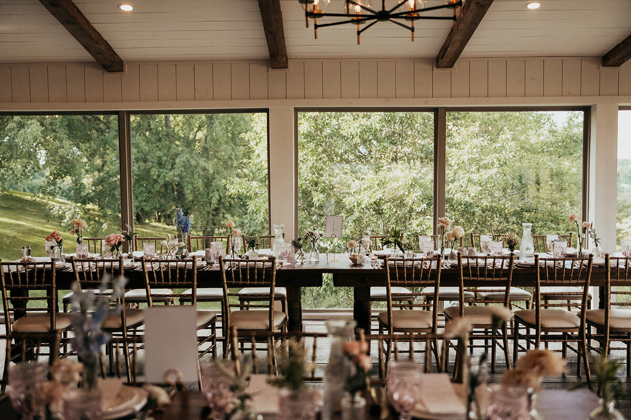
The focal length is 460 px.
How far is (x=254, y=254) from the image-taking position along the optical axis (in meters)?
3.89

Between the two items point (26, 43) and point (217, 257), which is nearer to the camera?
point (217, 257)

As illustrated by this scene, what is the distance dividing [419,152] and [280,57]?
1.77 meters

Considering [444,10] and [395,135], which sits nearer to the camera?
[444,10]

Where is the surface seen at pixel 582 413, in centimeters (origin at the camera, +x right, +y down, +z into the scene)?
(86, 65, 148)

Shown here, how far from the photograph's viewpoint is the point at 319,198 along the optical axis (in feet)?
16.5

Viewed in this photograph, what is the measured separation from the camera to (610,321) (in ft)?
10.6

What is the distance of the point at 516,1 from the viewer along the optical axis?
12.6 ft

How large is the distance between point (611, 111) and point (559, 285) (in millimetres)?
2508

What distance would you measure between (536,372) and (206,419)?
1.00m

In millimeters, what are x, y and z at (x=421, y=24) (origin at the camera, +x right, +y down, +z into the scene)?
(984, -1711, 4250)

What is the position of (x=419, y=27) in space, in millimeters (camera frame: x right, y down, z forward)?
(968, -1700, 4285)

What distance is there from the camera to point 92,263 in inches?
149

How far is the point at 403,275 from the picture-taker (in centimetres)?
338

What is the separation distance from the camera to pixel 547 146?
16.2ft

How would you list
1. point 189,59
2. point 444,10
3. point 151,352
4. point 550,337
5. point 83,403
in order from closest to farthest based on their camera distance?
point 83,403 < point 151,352 < point 550,337 < point 444,10 < point 189,59

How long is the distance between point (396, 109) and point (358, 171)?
0.77 meters

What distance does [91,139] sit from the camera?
4980mm

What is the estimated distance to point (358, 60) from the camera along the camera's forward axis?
481cm

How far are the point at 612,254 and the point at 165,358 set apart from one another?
452 cm

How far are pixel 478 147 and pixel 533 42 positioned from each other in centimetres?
113

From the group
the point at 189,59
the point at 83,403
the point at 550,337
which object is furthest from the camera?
the point at 189,59
